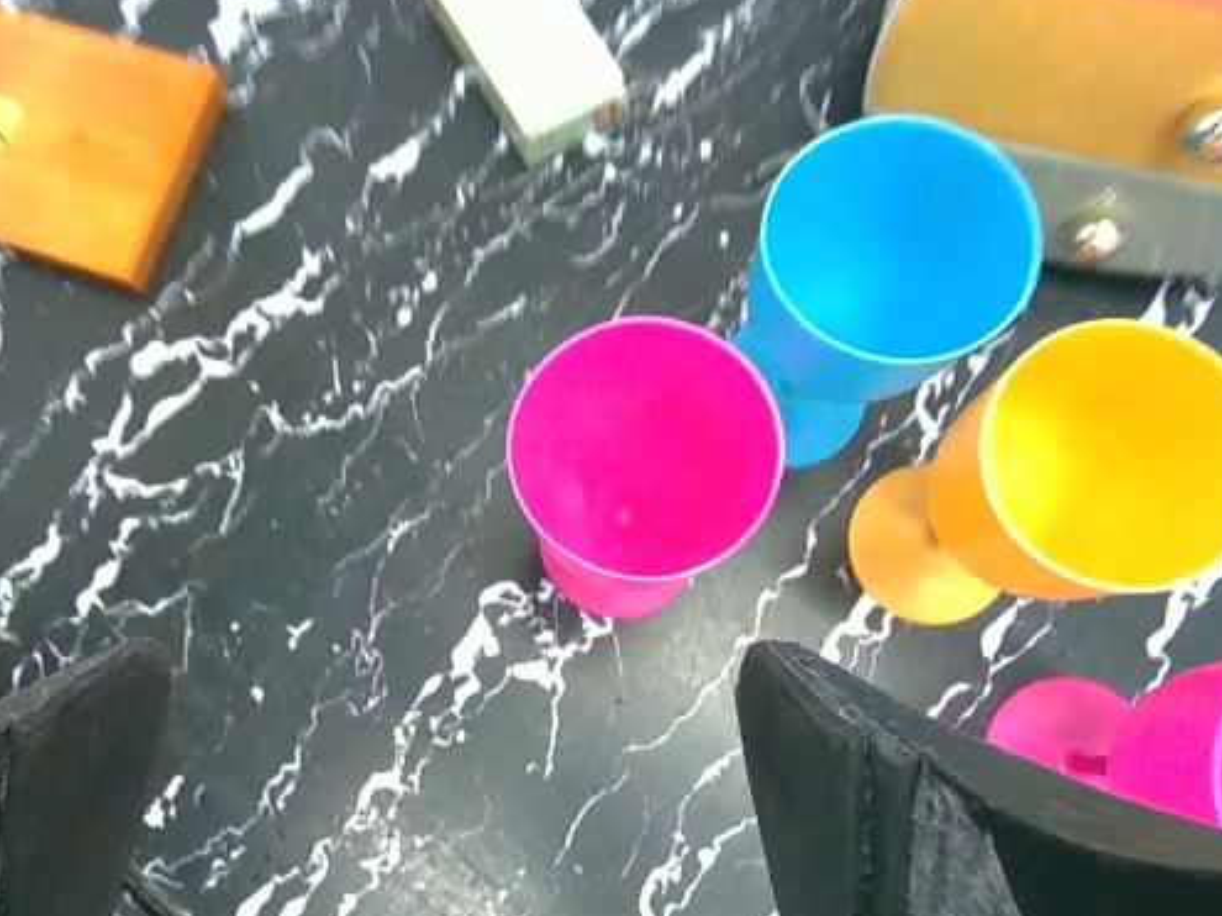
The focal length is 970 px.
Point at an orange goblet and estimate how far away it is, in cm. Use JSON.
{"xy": [1109, 470], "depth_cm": 33.9}
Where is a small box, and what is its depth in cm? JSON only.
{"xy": [512, 13], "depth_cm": 46.3}
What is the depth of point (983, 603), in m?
0.438
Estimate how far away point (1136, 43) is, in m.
0.312
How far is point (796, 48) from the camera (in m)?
0.489
